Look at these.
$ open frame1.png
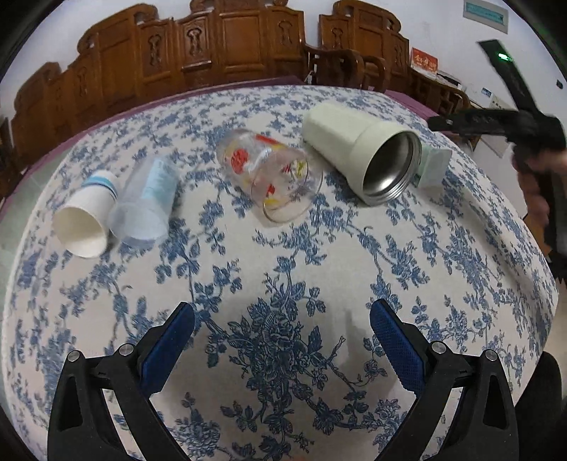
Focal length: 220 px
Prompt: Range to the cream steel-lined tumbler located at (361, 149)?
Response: 17 centimeters.

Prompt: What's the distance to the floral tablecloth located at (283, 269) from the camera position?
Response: 17 centimeters.

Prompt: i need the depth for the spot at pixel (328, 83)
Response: 75 centimeters.

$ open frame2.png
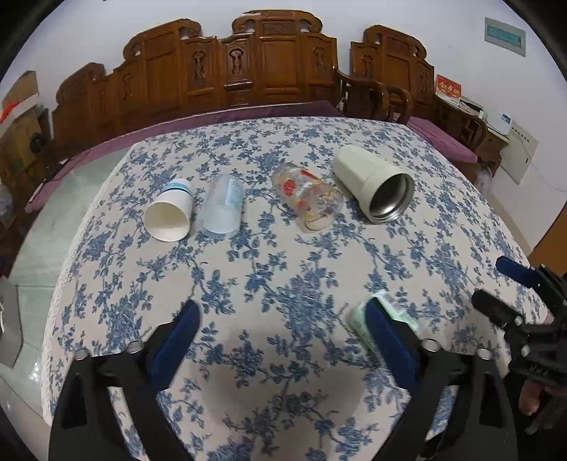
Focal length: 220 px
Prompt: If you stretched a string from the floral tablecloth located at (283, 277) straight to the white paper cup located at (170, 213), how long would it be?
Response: 17 centimeters.

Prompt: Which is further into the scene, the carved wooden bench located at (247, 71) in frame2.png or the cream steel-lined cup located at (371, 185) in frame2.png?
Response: The carved wooden bench.

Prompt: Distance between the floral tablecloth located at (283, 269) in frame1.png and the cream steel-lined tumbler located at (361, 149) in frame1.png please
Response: 12 centimeters.

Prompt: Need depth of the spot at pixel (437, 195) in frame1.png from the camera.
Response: 25 centimeters.

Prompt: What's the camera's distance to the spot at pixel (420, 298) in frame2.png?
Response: 23 centimeters.

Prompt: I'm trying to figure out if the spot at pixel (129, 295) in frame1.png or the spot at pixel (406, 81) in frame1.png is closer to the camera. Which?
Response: The spot at pixel (129, 295) in frame1.png.

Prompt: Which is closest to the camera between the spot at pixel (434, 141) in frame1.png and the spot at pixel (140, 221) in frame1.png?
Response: The spot at pixel (140, 221) in frame1.png.

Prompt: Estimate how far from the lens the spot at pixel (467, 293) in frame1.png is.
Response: 16 centimeters.

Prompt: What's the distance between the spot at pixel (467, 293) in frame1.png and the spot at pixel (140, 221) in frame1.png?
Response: 33 centimeters.

